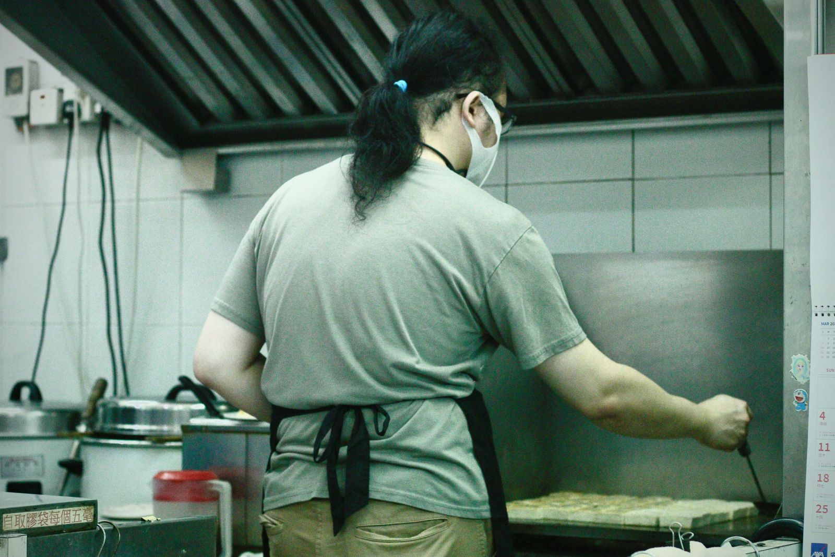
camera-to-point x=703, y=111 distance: 3.41 meters
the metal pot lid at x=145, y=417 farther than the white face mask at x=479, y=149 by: 0.96 meters
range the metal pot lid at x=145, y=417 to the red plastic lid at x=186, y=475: 0.46 meters
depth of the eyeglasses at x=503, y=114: 2.60 meters
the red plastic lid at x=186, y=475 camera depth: 3.09 meters
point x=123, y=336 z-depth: 4.24 meters
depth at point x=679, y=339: 3.32 meters
